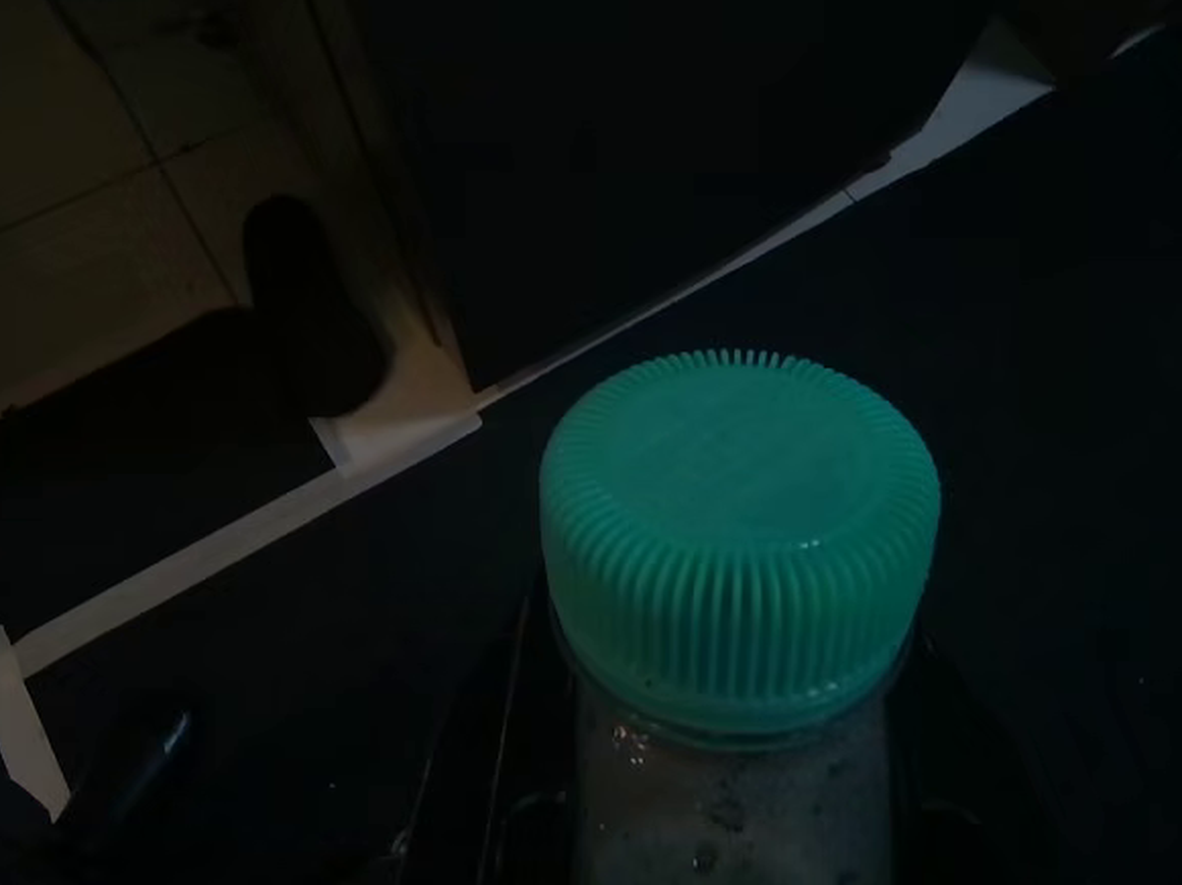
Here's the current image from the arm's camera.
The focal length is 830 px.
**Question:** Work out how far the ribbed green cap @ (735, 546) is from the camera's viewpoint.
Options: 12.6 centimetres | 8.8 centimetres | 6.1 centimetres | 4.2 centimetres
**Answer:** 6.1 centimetres

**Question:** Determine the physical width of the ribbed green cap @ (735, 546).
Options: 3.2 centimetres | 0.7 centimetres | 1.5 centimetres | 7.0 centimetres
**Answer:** 3.2 centimetres

